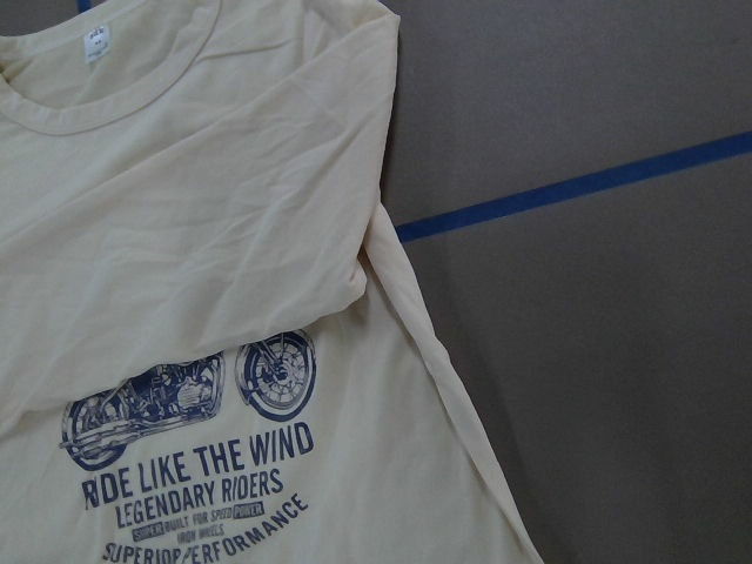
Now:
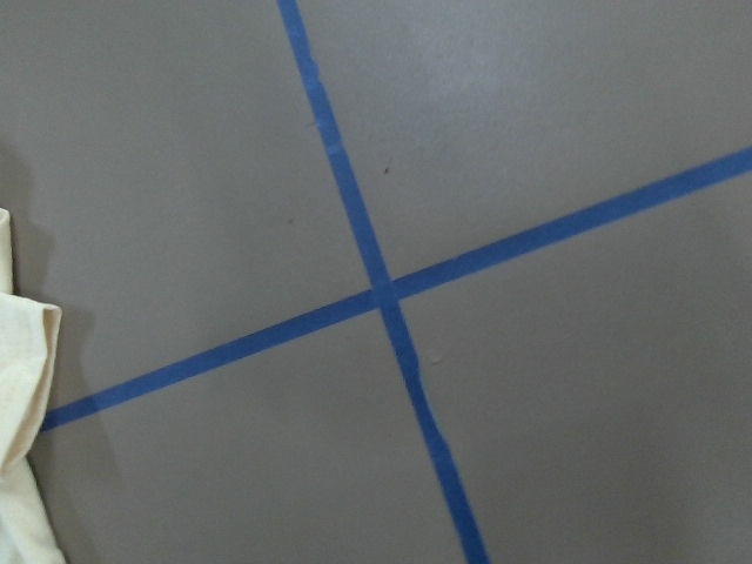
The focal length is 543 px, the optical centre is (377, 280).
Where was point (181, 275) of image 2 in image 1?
[597, 90]
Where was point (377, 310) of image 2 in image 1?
out of view
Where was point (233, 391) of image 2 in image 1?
[655, 205]
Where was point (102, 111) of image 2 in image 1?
out of view
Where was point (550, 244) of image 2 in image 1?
out of view
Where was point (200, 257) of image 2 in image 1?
[620, 74]
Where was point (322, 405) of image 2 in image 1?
out of view
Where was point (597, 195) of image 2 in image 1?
out of view
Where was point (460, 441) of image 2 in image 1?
out of view
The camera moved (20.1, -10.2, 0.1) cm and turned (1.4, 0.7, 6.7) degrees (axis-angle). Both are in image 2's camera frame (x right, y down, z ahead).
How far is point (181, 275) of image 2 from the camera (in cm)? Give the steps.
Match in image 1: (597, 90)
Lens distortion: small
With the camera's turn undone = (597, 90) rotated by (-1.4, -0.7, -6.7) degrees = (565, 82)
Shift in x = 565 - 181 = 384 px
Pixels from centre = 565 - 377 = 188 px
Depth = (focal length · move right - pixels from centre · move ahead) / shift = (543 · 20.1 - 188 · 0.1) / 384 = (10914.3 - 18.8) / 384 = 10895.5 / 384 = 28.4 cm
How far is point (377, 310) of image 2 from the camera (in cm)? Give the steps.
Match in image 1: out of view, so can't triangulate
Estimated depth ≈ 25.8 cm
